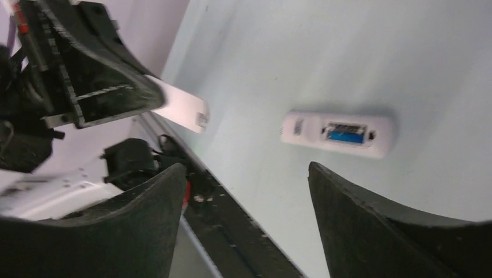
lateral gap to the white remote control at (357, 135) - 12.3 cm to the right.
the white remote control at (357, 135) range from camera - 27.9 cm.
